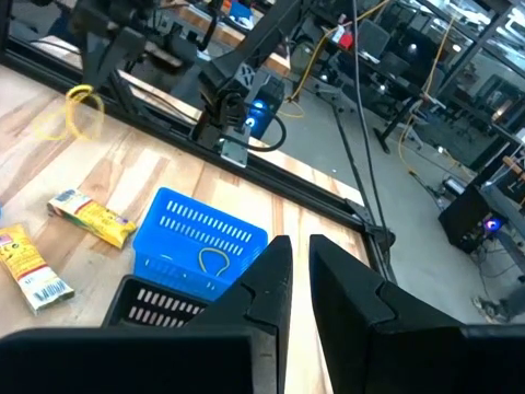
Query: Tell me the sideways offset of the slotted blue plastic tray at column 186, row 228 relative to the end effector. Reply in plain English.
Result: For the slotted blue plastic tray: 0.126 m to the left.
Query: Find the distance between the slotted blue plastic tray and the camera. Answer in a sentence.
Result: It's roughly 0.468 m from the lens.
Query: Tell me how much farther the gripper must advance to line up with the yellow crayon packet at column 7, row 241. Tell me briefly.
Result: Estimated 0.195 m.
